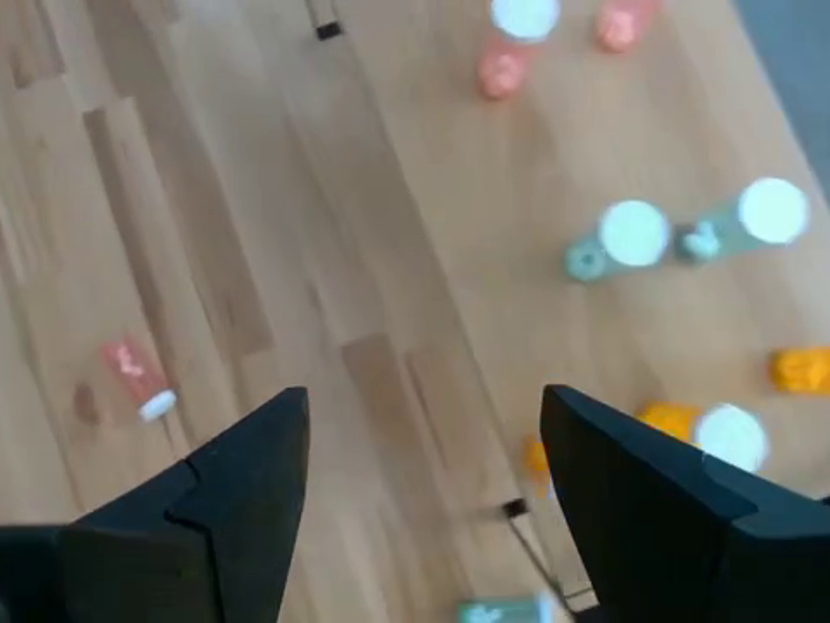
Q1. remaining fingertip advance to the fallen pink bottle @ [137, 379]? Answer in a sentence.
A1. Measured along the approach axis, the fingertips are short of the fallen pink bottle @ [137, 379] by 28.5 cm.

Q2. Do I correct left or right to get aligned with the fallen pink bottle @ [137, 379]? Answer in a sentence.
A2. The fallen pink bottle @ [137, 379] is positioned to the gripper's left.

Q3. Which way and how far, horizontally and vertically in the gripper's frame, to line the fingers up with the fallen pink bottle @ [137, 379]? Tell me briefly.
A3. Move 19.8 cm left and 14.3 cm down.

